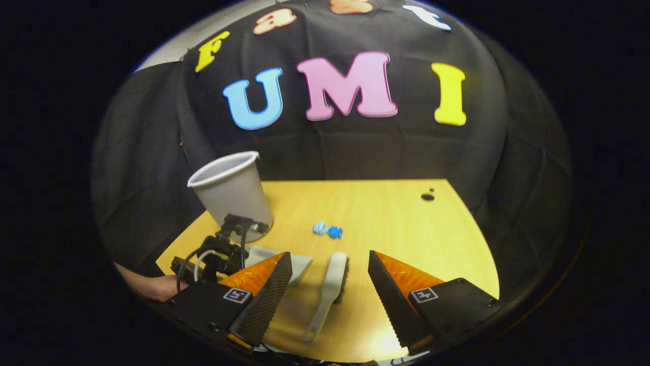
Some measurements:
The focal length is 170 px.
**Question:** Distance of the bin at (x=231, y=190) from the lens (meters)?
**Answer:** 0.333 meters

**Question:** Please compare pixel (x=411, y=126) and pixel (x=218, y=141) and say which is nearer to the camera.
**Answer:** Pixel (x=411, y=126)

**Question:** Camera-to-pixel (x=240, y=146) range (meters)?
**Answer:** 0.688 meters

